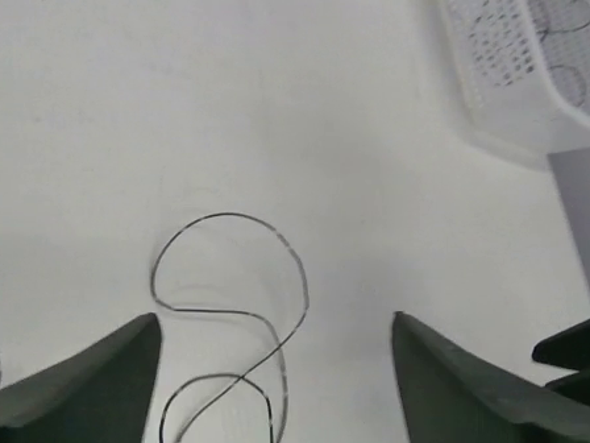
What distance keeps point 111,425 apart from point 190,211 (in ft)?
0.756

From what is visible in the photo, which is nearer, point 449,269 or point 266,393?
point 266,393

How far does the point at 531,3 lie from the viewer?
32.02 inches

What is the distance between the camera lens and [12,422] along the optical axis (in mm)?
70

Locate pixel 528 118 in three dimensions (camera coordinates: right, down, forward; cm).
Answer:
(25.4, -11.2, 57.9)

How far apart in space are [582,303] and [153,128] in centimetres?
58.1

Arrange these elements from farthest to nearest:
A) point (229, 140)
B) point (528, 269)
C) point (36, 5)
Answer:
point (528, 269), point (229, 140), point (36, 5)

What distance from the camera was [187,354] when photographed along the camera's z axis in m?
0.291

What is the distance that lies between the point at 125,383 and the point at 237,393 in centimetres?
19.8

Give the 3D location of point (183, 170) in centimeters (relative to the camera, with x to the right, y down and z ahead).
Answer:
(-7.2, -3.2, 33.6)

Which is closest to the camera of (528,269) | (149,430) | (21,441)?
(21,441)

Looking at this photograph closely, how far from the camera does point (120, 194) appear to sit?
0.301 m

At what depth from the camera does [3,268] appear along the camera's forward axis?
24.6 cm

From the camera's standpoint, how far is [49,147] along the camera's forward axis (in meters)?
0.284

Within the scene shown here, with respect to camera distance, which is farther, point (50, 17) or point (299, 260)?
point (299, 260)

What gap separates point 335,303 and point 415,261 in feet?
0.375

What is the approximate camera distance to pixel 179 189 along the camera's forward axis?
12.97 inches

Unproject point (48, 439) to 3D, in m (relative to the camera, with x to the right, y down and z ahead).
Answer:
(-0.039, 0.034, 0.076)

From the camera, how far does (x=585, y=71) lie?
742mm

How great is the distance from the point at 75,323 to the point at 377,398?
221 millimetres

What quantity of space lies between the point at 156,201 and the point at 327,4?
11.93 inches

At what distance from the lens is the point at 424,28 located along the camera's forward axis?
0.633 metres

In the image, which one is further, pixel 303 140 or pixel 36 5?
pixel 303 140
